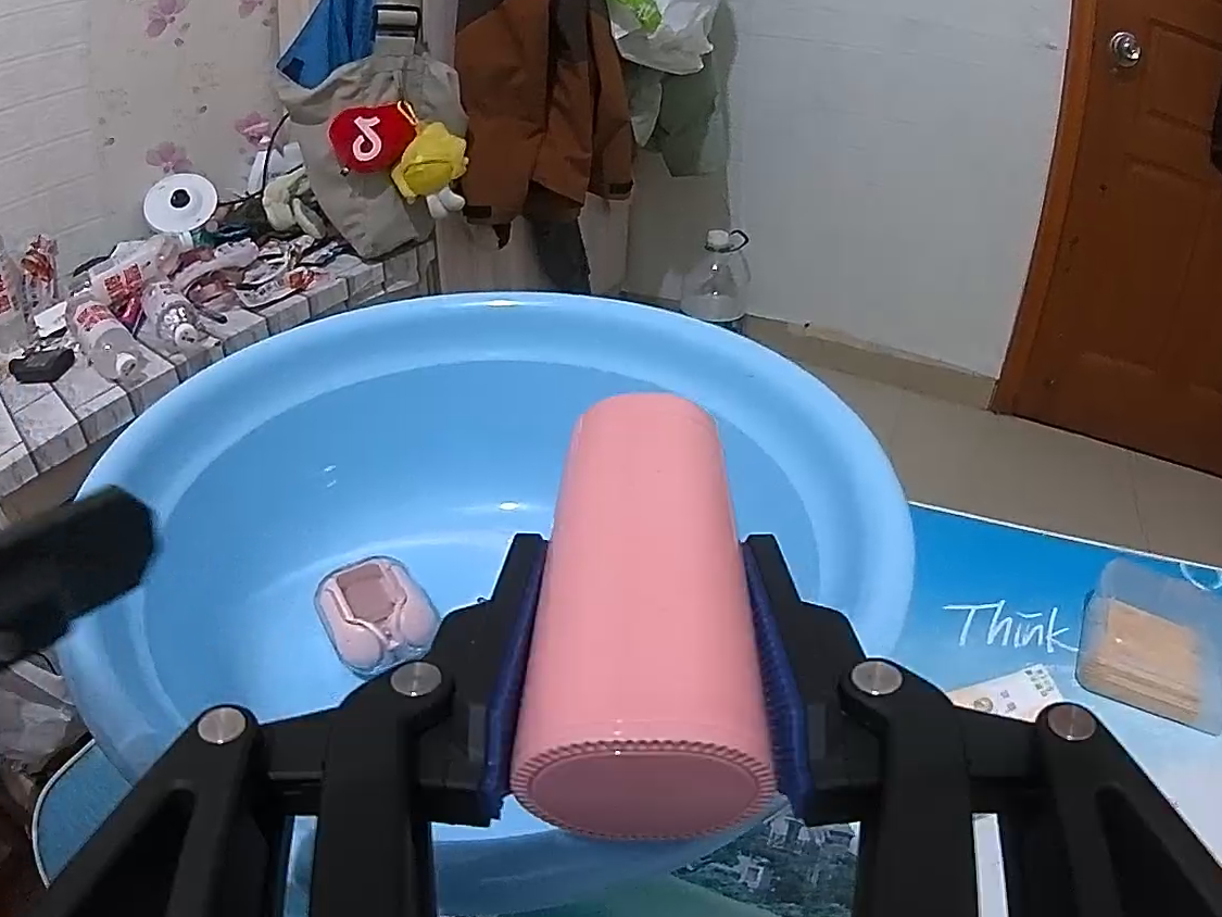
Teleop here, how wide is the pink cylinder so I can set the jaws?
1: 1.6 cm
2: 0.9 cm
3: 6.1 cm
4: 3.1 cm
4
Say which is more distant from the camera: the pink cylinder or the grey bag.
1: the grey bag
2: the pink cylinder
1
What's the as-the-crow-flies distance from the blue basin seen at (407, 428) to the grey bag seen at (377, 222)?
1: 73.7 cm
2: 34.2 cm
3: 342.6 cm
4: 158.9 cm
1
